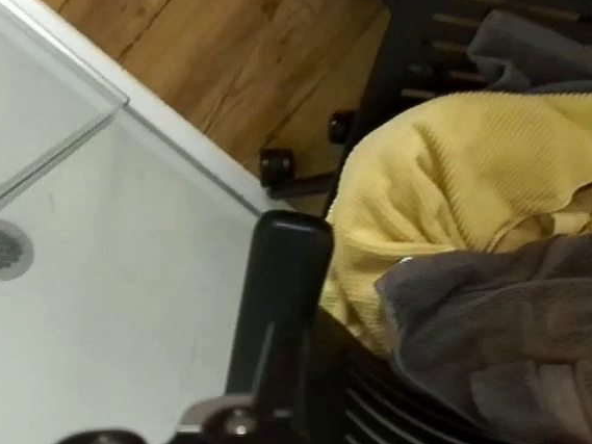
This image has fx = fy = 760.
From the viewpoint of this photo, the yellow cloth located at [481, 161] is 74 centimetres away.
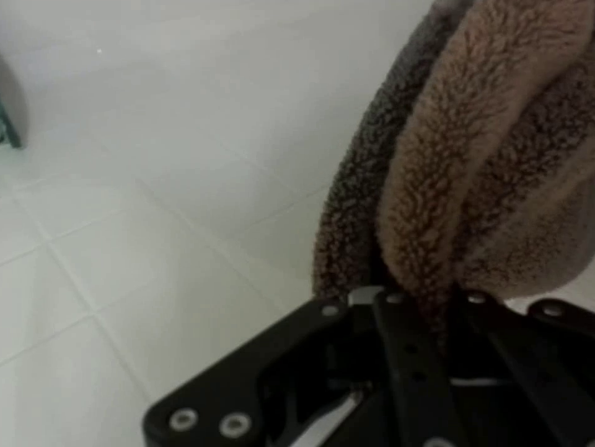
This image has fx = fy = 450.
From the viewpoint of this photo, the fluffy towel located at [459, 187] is 12 centimetres away.
